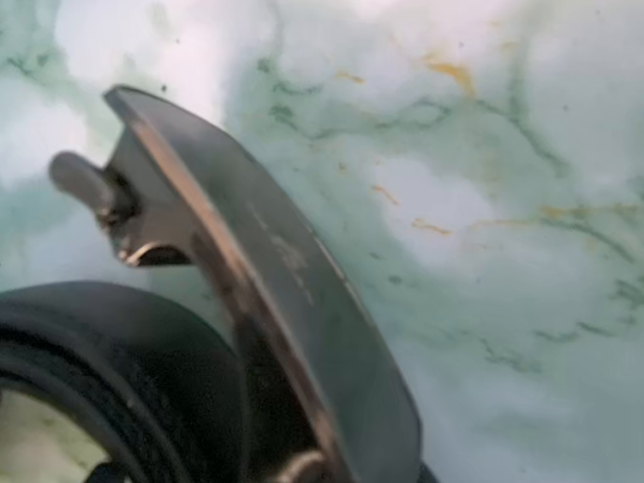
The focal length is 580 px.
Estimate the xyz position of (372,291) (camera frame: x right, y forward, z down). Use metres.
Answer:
(0.009, 0.116, 0.008)

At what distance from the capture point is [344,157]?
115 millimetres

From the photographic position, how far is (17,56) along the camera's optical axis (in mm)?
134

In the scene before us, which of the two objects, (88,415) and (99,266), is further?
(99,266)

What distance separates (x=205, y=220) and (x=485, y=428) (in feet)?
0.214

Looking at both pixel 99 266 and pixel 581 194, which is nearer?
pixel 581 194

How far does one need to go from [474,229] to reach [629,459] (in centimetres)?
4.2

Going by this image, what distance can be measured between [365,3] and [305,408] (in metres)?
0.073

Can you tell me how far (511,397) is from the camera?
0.364ft

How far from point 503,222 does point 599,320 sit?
2.1cm

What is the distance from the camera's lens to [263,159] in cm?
11.9

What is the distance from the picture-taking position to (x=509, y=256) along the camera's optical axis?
0.109m

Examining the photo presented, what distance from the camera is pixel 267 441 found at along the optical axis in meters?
0.080

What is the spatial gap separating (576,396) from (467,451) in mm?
21

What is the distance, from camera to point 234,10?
118mm

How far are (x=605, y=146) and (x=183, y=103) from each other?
0.265ft

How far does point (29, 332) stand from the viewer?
0.105m

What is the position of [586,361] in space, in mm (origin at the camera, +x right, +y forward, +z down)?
(43, 107, 18)

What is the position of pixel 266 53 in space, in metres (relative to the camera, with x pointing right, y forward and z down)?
(-0.012, 0.117, -0.037)

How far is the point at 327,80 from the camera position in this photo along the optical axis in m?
0.114

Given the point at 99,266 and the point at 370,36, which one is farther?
the point at 99,266
